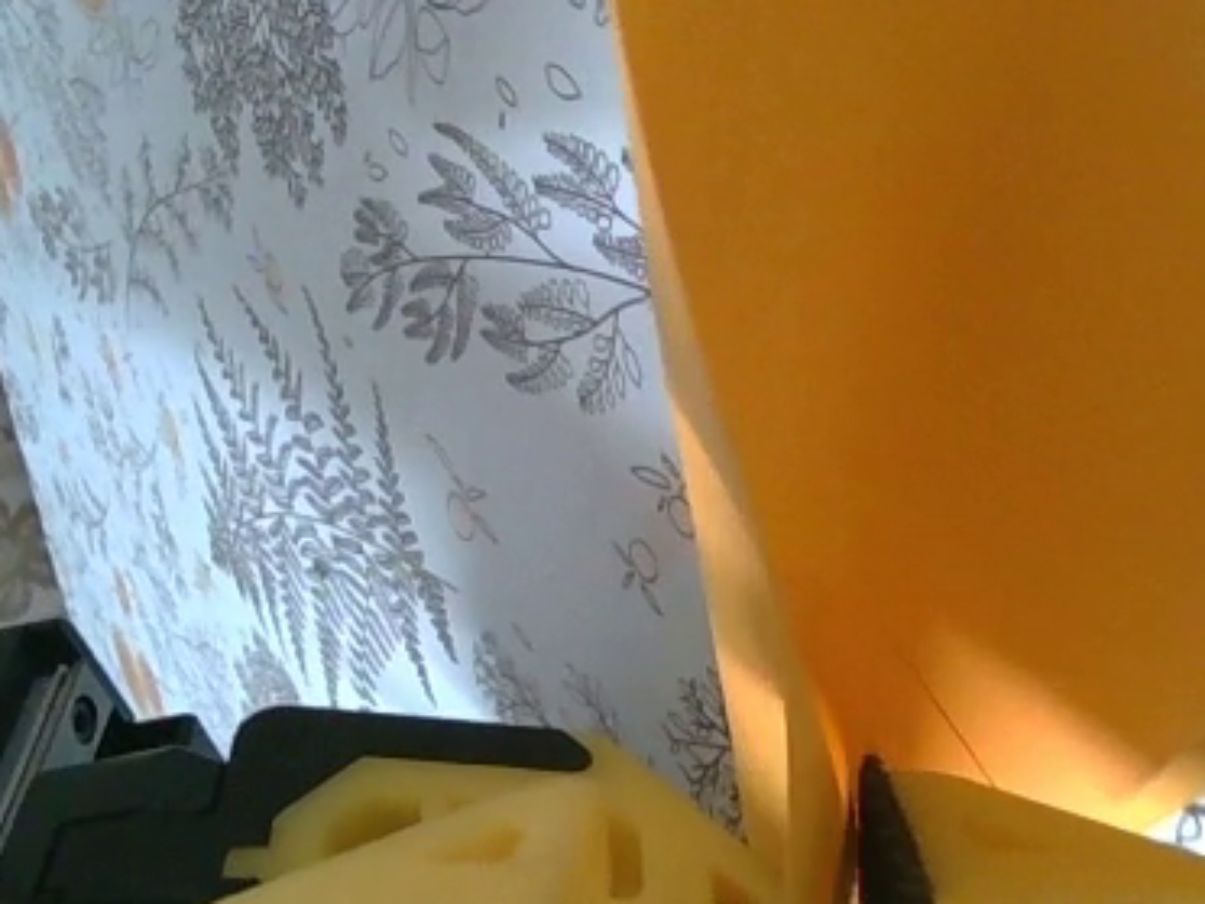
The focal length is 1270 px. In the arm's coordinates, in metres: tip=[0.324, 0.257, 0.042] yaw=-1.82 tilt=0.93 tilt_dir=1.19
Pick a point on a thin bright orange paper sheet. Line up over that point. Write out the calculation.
Thin bright orange paper sheet: pixel (1187, 1)
Spot straight below the gripper: (965, 709)
Offset right in the picture: about 0.014 m
Offset up in the picture: about 0.058 m
Picture right, in the arm's axes = (cos(yaw), sin(yaw)) = (cos(-1.82), sin(-1.82)) = (-0.247, -0.969)
Picture up, in the arm's axes = (-sin(yaw), cos(yaw)) = (0.969, -0.247)
Move = offset right * picture right + offset up * picture up = 0.014 * (-0.247, -0.969) + 0.058 * (0.969, -0.247) = (0.053, -0.028) m
New position = tip + move = (0.324, 0.257) + (0.053, -0.028) = (0.377, 0.229) m
Length of the move = sqrt(0.053^2 + (-0.028)^2) = 0.060 m
Lined up before moving (within 0.02 m)? 0.060 >= 0.02, so no
